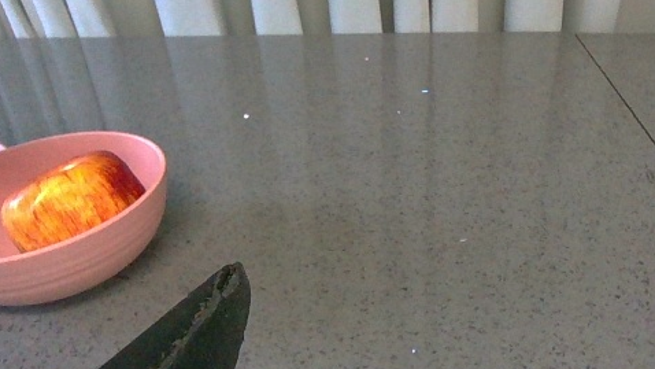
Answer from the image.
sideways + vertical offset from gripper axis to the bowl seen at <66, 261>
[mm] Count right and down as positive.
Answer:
-173, 106
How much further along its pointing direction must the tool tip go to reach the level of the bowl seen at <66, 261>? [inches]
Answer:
4.8
